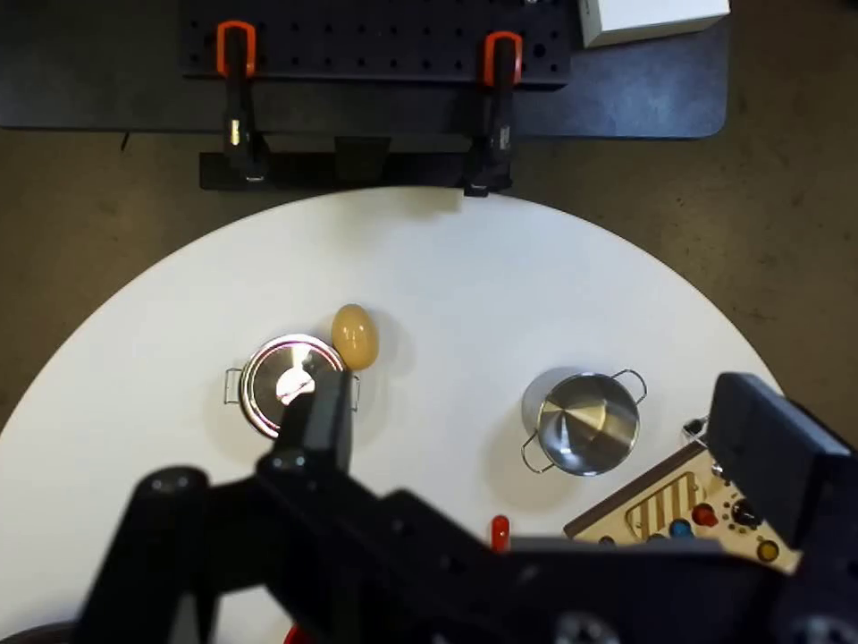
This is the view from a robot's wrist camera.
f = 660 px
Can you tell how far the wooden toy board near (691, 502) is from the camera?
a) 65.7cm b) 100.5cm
a

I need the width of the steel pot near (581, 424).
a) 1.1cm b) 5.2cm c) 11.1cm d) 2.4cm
c

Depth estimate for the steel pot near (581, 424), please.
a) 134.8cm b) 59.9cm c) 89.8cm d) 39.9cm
b

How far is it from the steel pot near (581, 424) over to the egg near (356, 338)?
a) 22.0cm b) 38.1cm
a

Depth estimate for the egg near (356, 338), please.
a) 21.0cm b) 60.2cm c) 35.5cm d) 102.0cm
b

